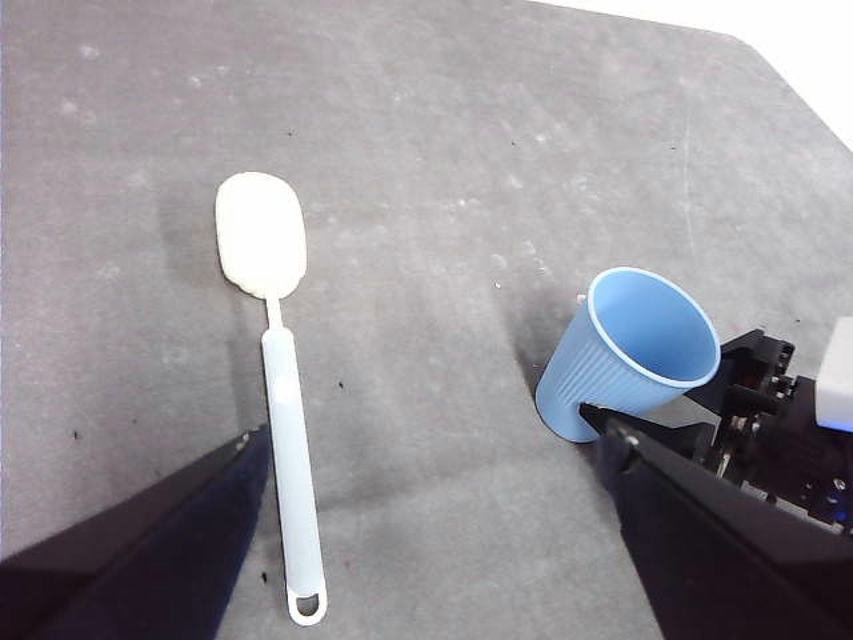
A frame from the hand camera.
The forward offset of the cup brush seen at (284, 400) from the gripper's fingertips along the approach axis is 7.6 in.
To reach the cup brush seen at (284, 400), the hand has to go left.
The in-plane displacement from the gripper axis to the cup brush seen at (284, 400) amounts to 3.4 in to the left and 3.6 in down.
